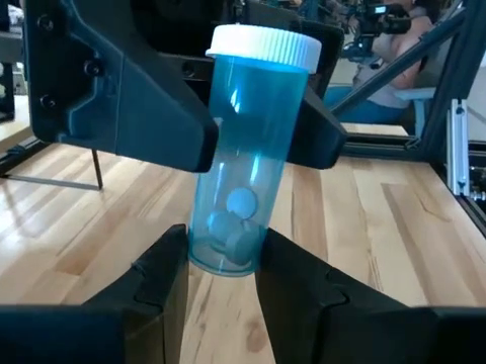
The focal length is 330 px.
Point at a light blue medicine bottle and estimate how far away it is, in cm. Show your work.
Pixel: (240, 173)
Endpoints: (199, 266), (271, 29)
Size in the image = √((271 − 199)² + (266 − 29)²) = 248 px
Real size ≈ 6.4 cm
Distance from the camera = focal length × real size / size in the image = 330 × 6.4 / 248 = 8.5 cm
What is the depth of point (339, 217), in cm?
43.5
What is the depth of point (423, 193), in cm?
48.0
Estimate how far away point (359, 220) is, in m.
0.429
